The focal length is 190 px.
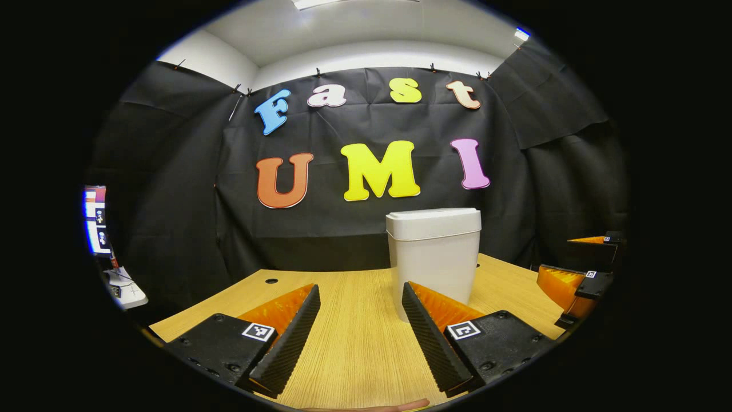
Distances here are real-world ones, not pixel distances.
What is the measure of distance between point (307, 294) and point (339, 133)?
2.703 ft

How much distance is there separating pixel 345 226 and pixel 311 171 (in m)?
0.31

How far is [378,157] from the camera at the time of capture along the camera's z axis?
78.8 cm

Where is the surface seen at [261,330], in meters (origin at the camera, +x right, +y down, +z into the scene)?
(-0.052, 0.070, 0.062)

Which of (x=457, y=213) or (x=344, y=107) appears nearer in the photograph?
(x=457, y=213)

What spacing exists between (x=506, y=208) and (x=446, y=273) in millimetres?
681

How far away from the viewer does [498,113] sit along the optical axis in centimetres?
67.1

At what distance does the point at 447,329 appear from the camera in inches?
2.63

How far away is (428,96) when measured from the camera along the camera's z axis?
82.2 cm

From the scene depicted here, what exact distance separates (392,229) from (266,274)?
58.5cm

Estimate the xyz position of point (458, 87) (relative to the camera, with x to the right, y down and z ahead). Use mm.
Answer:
(583, -853, 759)

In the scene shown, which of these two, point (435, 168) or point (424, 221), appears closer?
point (424, 221)

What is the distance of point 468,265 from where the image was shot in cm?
30.2

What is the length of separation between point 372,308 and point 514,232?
0.79 meters

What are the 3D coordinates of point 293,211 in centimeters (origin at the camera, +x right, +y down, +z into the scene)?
(-29.5, 0.6, 73.2)

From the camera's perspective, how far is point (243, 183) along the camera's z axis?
727 mm

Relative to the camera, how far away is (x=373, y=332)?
28.9cm

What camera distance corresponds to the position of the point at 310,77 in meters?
0.82

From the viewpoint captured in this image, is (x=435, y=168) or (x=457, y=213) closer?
(x=457, y=213)

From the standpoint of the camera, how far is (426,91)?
2.690ft

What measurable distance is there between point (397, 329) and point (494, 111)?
118.8 centimetres
